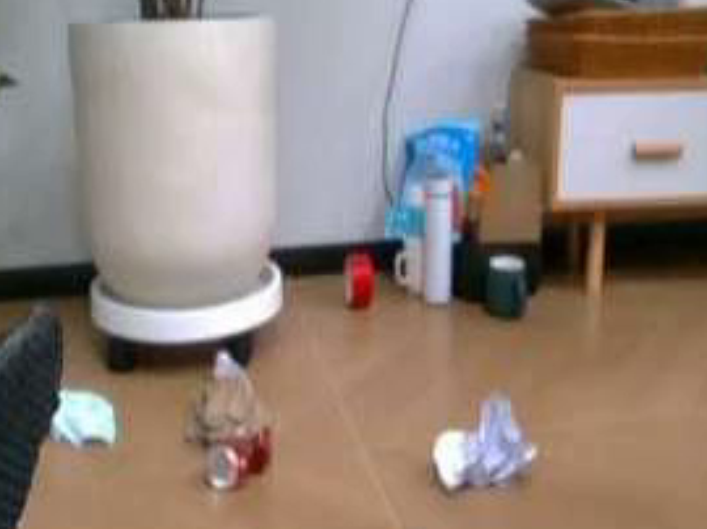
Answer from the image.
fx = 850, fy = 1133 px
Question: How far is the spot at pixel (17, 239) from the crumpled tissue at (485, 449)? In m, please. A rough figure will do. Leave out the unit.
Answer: 1.3

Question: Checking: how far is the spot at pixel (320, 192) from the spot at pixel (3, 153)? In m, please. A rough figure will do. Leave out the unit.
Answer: 0.8

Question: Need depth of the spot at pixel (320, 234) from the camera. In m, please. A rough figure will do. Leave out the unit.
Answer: 2.2

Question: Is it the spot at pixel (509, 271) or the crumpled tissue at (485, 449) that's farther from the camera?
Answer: spot at pixel (509, 271)

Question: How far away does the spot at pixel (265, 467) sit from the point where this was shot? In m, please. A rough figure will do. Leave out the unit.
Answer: 1.3

